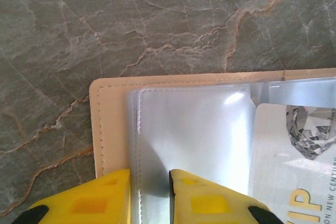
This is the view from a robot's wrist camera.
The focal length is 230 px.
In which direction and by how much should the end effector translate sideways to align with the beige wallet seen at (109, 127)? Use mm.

left 18

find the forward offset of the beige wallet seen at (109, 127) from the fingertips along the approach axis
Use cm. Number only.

1.0

